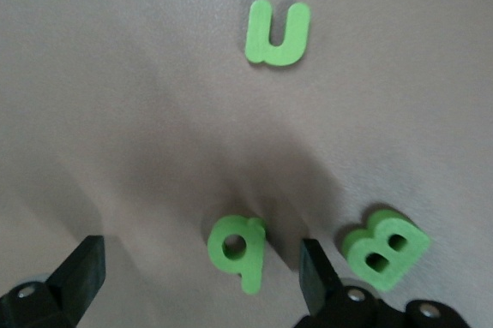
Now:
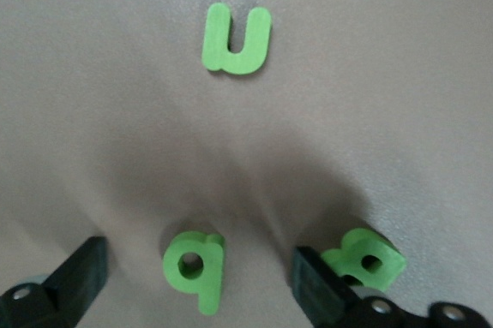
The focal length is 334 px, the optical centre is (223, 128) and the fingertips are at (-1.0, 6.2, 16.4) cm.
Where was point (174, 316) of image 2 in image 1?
[217, 296]
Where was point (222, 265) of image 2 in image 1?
[263, 246]
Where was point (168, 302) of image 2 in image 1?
[211, 283]
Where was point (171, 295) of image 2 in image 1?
[214, 276]
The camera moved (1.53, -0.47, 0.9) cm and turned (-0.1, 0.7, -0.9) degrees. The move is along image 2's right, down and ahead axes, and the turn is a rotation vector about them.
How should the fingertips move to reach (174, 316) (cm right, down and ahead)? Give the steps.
Match in image 1: (217, 296)
Lens distortion: small
Without the rotation = (217, 296) rotated by (0.1, -0.7, 0.9) degrees = (210, 295)
Shift in x = 210 - 174 = 36 px
Pixels from centre = 210 - 223 = -13 px
Depth = (focal length · move right - pixels from centre · move ahead) / shift = (334 · 1.53 - (-13) · 0.9) / 36 = (511.02 - (-11.7)) / 36 = 522.72 / 36 = 14.5 cm
Right of the camera ≈ -2.2 cm
Down from the camera ≈ 8.3 cm
Offset = (right, down, depth) - fingertips = (-2.2, 8.3, 14.5) - (-1.0, 6.2, 16.4) = (-1.2, 2.1, -1.9) cm
Would the fingertips close on that exact spot? no
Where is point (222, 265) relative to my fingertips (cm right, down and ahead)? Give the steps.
Match in image 1: (263, 246)
Lens distortion: small
Without the rotation = (263, 246) rotated by (0.1, -0.7, 0.9) degrees = (257, 246)
Shift in x = 257 - 222 = 35 px
Pixels from centre = 257 - 223 = 34 px
Depth = (focal length · move right - pixels from centre · move ahead) / shift = (334 · 1.53 - 34 · 0.9) / 35 = (511.02 - 30.6) / 35 = 480.42 / 35 = 13.7 cm
Right of the camera = (x - centre x) · depth / focal length = (222 - 223) · 13.7 / 334 = 0.0 cm
Down from the camera = (y - centre y) · depth / focal length = (265 - 128) · 13.7 / 334 = 5.6 cm
Offset = (right, down, depth) - fingertips = (0.0, 5.6, 13.7) - (-1.0, 6.2, 16.4) = (1.0, -0.6, -2.7) cm
Would the fingertips close on that exact spot? maybe
